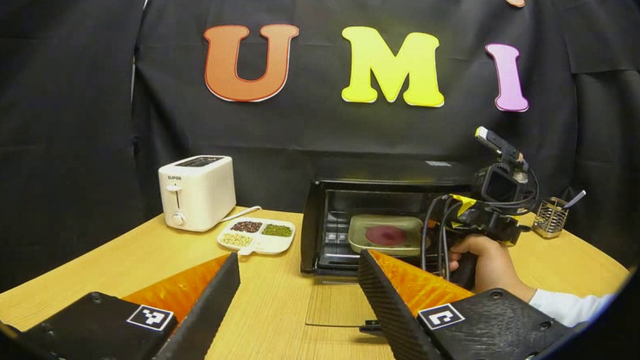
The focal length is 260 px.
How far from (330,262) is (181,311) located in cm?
35.5

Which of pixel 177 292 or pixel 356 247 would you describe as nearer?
pixel 177 292

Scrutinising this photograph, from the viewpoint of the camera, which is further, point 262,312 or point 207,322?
point 262,312

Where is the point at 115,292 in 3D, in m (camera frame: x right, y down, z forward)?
(-0.305, 0.218, 0.264)

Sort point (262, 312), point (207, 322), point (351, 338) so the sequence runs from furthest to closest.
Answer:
point (262, 312), point (351, 338), point (207, 322)

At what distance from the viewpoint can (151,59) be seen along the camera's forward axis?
2.049 ft

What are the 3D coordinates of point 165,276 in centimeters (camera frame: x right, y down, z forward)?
(-25.5, 19.7, 35.2)

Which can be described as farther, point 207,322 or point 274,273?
point 274,273

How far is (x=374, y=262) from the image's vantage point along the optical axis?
0.135 metres

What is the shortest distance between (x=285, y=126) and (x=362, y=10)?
1.673 feet

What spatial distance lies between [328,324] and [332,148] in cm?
56.0

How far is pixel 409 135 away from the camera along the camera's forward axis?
2.413ft

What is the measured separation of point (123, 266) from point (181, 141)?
521 mm

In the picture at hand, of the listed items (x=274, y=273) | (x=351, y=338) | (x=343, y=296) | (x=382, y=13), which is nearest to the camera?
(x=351, y=338)

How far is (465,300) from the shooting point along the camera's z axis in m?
0.077

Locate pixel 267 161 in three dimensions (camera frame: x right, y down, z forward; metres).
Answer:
(-0.157, -0.063, 0.761)

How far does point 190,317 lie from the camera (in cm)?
7.7

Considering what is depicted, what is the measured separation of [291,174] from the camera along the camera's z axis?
0.775 metres

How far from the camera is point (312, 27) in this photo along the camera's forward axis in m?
0.664

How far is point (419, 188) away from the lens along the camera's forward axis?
0.361 m

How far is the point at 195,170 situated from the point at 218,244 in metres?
0.181

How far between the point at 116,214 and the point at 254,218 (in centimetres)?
50.5

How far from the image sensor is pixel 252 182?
0.777 metres
